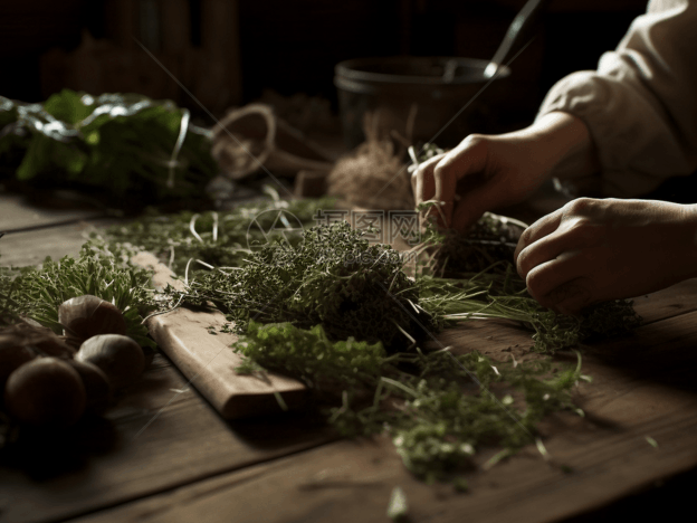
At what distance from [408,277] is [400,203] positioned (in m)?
0.52

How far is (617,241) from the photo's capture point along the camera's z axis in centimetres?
87

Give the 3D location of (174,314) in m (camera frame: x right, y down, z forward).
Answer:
(-0.21, 0.07, 0.92)

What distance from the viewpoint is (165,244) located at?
1.23 metres

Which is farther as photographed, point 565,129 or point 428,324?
point 565,129

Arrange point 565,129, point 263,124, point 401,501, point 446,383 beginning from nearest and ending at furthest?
point 401,501 < point 446,383 < point 565,129 < point 263,124

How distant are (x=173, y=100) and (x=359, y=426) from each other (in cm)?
193

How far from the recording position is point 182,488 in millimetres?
620

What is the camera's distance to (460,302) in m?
0.98

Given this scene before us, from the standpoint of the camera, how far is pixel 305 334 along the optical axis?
77 centimetres

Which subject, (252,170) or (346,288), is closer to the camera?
(346,288)

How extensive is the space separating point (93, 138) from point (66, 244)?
1.35ft

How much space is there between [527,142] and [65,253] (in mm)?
777

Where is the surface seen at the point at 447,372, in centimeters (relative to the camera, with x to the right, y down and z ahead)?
(10, 12, 80)

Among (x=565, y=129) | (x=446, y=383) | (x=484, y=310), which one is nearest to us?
(x=446, y=383)

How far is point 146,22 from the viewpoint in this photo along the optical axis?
2304mm

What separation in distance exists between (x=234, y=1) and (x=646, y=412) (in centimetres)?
212

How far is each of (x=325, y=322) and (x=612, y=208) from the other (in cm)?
36

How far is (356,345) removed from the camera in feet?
2.49

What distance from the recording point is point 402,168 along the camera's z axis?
1.46m

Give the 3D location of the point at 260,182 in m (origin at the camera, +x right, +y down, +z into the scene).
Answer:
(-0.22, -0.19, 1.83)

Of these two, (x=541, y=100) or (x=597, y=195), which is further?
(x=541, y=100)

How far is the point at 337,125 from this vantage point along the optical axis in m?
2.45
